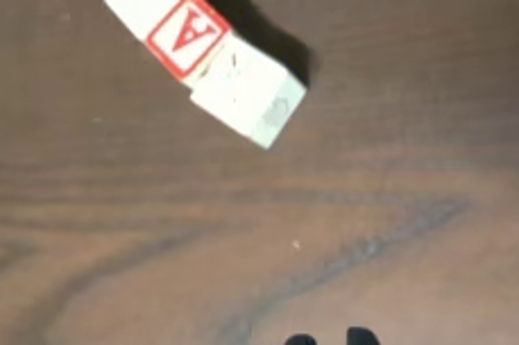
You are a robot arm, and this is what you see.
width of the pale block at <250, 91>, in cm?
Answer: 4.0 centimeters.
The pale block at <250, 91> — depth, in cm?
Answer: 28.8 centimeters.
